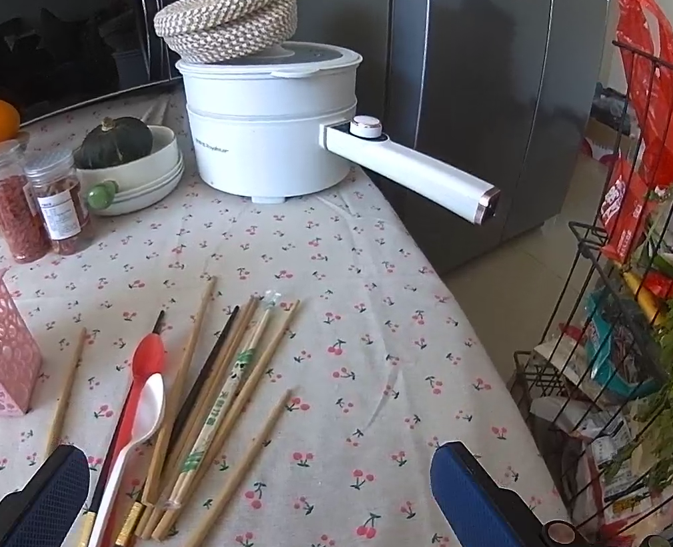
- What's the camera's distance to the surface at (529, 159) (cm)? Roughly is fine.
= 87
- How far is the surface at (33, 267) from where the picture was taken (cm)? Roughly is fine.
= 39
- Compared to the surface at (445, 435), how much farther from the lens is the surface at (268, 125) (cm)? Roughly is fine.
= 16
